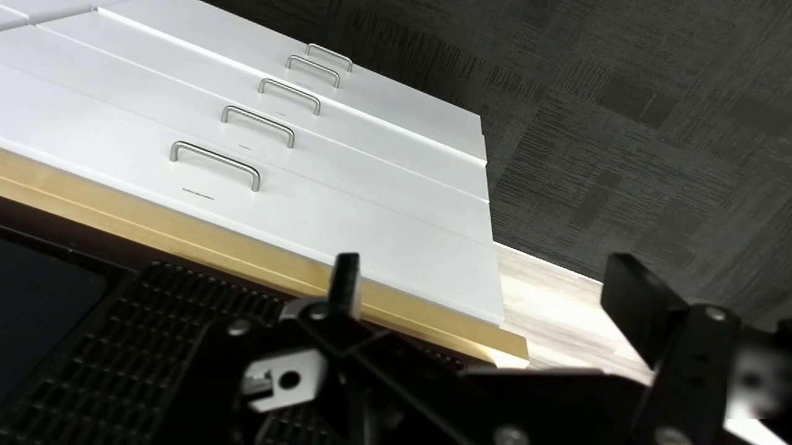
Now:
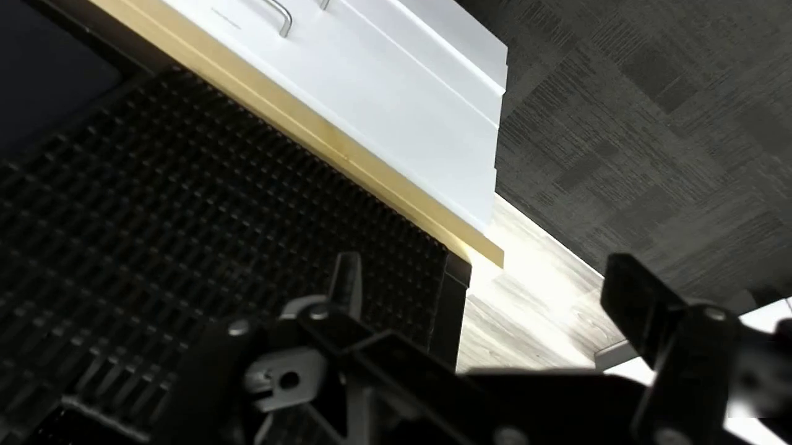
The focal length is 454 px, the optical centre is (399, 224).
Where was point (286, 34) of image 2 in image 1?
[258, 188]
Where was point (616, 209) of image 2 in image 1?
[641, 232]
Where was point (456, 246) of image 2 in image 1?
[474, 349]
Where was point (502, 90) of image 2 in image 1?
[484, 161]
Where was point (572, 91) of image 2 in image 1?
[556, 135]
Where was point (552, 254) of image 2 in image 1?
[593, 293]
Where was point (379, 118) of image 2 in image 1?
[365, 238]
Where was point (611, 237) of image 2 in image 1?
[645, 260]
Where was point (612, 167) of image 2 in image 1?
[622, 193]
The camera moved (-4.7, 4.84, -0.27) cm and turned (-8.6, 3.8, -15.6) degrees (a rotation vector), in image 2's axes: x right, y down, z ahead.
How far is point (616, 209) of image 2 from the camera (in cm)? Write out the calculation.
Match in image 1: (641, 232)
Lens distortion: small
With the camera's turn undone = (641, 232) rotated by (8.6, -3.8, 15.6) degrees = (602, 224)
Shift in y = 224 - 209 = 15 px
Pixels from centre = 224 - 224 = 0 px
Depth = (focal length · move down - pixels from centre · move ahead) / shift = (454 · 4.84 - 0 · (-0.27)) / 15 = (2197.36 - 0) / 15 = 2197.36 / 15 = 146.5 cm
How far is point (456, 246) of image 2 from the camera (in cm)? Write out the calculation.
Match in image 1: (474, 349)
Lens distortion: small
With the camera's turn undone = (474, 349) rotated by (8.6, -3.8, 15.6) degrees = (416, 289)
Shift in y = 289 - 246 = 43 px
Pixels from centre = 289 - 224 = 65 px
Depth = (focal length · move down - pixels from centre · move ahead) / shift = (454 · 4.84 - 65 · (-0.27)) / 43 = (2197.36 - (-17.55)) / 43 = 2214.91 / 43 = 51.5 cm
